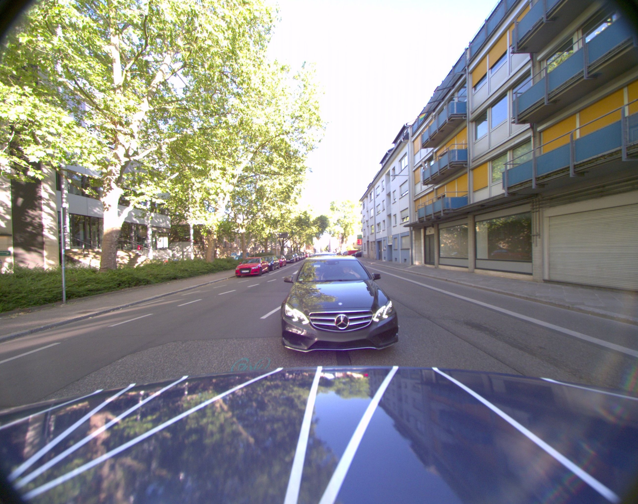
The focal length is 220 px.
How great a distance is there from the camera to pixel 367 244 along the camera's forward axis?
4410 centimetres

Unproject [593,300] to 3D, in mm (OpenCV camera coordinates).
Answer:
(7947, 1341, 6527)

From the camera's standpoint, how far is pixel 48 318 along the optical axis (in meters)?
6.47

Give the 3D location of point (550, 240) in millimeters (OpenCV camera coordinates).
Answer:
(8845, -545, 8614)

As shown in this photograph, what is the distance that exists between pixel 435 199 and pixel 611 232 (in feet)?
35.8

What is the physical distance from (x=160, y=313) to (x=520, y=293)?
39.8 ft

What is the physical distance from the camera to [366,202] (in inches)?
1742

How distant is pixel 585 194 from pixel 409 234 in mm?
14023

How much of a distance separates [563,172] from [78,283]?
16758mm

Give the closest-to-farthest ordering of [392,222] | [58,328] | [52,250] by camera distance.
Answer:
1. [58,328]
2. [52,250]
3. [392,222]

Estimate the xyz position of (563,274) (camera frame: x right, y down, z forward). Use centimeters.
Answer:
(888, 72, 818)

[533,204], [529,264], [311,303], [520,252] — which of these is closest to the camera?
[311,303]

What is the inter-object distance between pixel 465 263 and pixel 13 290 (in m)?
19.6

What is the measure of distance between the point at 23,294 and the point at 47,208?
36.2 ft

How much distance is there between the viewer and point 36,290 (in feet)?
23.5

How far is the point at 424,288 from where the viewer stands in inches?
398

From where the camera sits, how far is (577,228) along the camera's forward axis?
7.66 metres

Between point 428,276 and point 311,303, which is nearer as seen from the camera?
point 311,303

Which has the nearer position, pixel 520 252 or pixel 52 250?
pixel 52 250

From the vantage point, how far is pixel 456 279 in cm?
1169

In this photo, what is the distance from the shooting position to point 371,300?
372 centimetres

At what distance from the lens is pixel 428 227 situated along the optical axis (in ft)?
61.1
